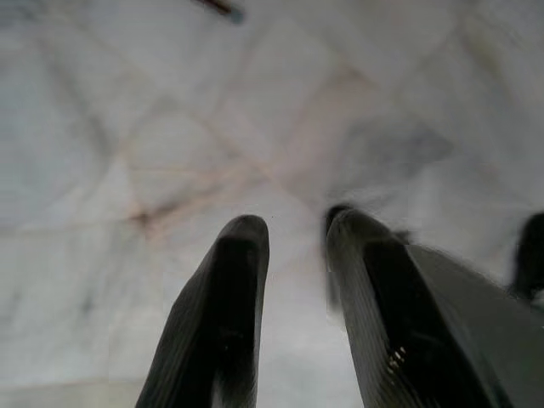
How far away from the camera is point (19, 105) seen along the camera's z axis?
82.5cm

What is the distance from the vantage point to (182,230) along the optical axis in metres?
0.676

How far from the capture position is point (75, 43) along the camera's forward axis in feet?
2.674

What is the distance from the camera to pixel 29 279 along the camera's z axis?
2.547 ft

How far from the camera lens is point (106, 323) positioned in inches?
28.09

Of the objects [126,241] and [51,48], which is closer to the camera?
[126,241]

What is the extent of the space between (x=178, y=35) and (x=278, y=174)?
0.403 m

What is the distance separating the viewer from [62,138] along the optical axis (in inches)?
31.52

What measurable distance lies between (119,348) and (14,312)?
285mm

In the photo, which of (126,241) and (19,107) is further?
(19,107)

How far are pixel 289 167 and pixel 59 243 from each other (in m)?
0.537

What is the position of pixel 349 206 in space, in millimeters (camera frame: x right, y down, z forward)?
(136, 3, 638)

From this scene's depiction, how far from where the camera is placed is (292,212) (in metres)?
0.651

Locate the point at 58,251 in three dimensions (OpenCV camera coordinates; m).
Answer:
(-0.480, 0.103, 0.761)

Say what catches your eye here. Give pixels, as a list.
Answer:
- pale tiled floor (128, 127)

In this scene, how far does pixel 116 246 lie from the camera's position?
71.0cm

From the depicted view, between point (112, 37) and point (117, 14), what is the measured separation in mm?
58

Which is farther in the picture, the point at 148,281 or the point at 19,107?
the point at 19,107
